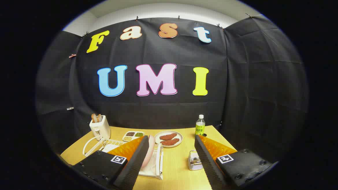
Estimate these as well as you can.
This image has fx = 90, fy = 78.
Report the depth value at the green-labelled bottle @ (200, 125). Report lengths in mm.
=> Maybe 511 mm.
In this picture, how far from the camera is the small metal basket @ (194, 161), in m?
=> About 0.281 m.
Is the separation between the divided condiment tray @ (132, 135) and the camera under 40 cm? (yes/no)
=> no
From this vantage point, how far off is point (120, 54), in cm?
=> 65.9 cm.
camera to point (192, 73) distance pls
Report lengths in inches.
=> The depth is 30.1 in.
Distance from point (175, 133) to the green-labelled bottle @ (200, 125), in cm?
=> Roughly 21.0 cm in a straight line.
